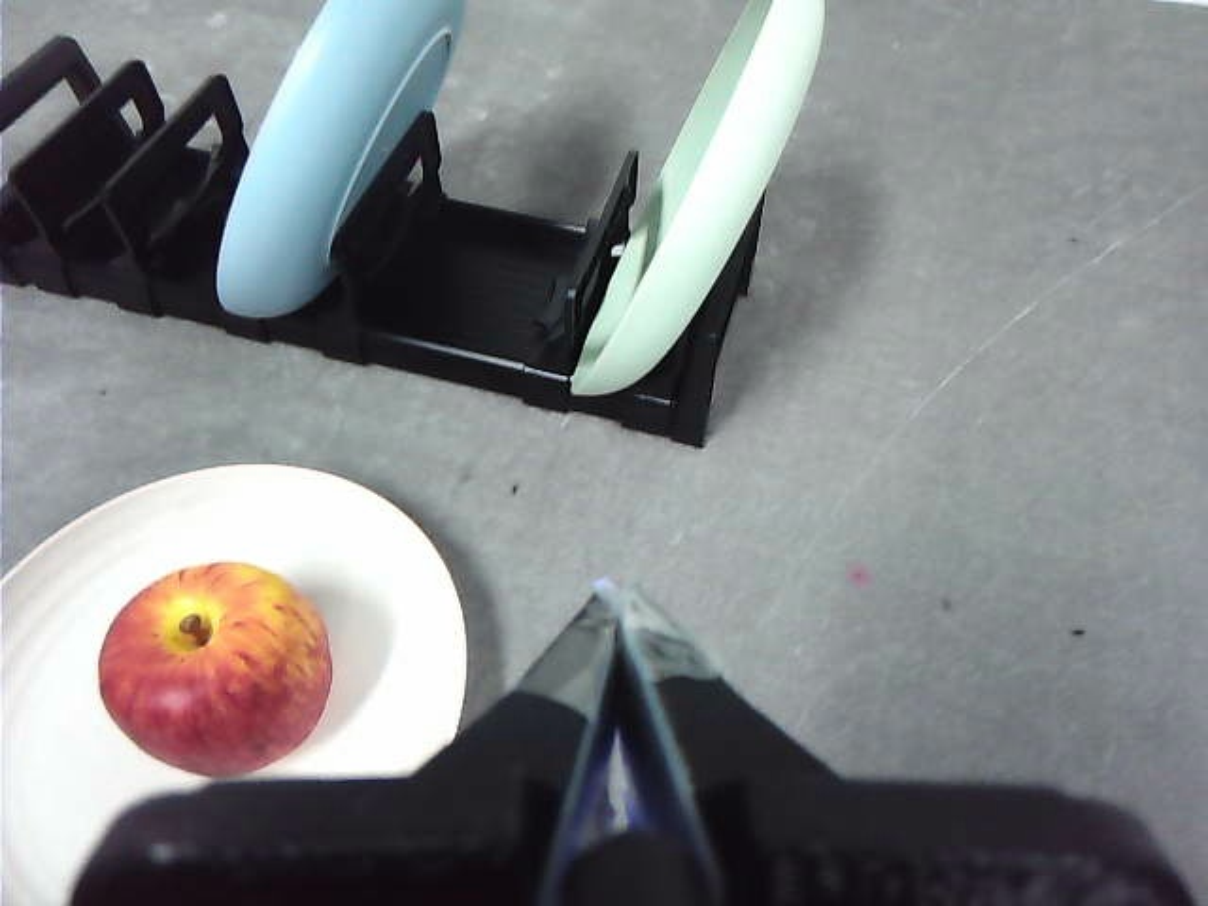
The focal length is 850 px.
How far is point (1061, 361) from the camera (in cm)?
43.5
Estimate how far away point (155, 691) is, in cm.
26.7
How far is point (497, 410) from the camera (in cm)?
41.9
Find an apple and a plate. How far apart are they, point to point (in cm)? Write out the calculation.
Apple: at (214, 665), depth ≈ 27.3 cm
Plate: at (380, 604), depth ≈ 35.2 cm
Gap in the image plane ≈ 3.1 cm
Depth gap = 35.2 - 27.3 = 7.9 cm
Distance = √(gap in the image plane² + depth gap²) = √(3.1² + 7.9²) = 8.5 cm
